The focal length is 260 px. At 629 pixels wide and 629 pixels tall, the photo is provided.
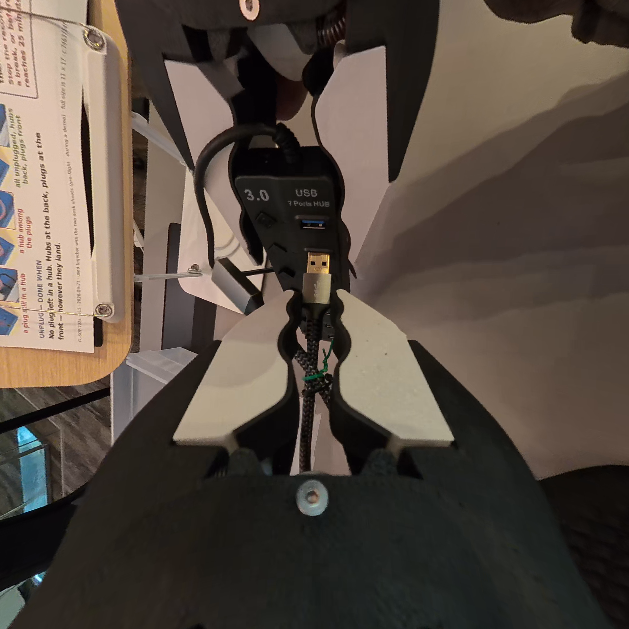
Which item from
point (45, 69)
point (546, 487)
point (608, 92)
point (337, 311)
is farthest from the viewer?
point (546, 487)

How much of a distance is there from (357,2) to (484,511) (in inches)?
4.98

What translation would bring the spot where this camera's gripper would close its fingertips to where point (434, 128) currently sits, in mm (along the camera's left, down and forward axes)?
(-113, -166, 108)

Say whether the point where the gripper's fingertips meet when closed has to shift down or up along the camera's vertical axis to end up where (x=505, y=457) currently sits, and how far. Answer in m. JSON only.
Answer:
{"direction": "down", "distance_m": 0.043}

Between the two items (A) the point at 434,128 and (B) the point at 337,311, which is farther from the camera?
(A) the point at 434,128

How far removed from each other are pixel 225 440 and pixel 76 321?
242mm

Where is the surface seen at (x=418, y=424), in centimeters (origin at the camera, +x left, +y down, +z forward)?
(-2.6, 2.7, 6.6)

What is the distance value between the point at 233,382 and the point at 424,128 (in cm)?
29.6

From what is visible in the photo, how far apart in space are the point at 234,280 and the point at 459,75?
0.919ft

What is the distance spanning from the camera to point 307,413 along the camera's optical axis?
138 mm

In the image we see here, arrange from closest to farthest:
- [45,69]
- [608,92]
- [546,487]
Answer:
[45,69]
[608,92]
[546,487]

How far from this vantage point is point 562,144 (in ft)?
0.701

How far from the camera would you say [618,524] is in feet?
0.701

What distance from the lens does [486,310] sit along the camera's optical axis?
252 millimetres

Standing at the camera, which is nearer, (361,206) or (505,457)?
(505,457)

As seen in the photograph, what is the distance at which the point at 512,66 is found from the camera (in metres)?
0.220

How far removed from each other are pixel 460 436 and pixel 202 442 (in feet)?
0.201

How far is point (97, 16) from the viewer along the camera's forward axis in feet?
0.625

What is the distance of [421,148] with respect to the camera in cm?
25.8

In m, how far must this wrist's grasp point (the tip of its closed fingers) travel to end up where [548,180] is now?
0.233

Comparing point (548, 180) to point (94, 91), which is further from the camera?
point (548, 180)

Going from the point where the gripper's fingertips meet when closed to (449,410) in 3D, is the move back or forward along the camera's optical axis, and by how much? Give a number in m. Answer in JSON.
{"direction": "back", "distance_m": 0.074}

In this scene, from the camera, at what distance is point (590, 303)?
219 millimetres

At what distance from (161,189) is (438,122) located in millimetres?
406

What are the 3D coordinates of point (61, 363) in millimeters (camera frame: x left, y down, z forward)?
(223, 44, 233)

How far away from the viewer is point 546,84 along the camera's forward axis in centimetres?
21.3

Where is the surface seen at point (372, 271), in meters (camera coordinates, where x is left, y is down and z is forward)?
(-0.065, -0.048, 0.294)
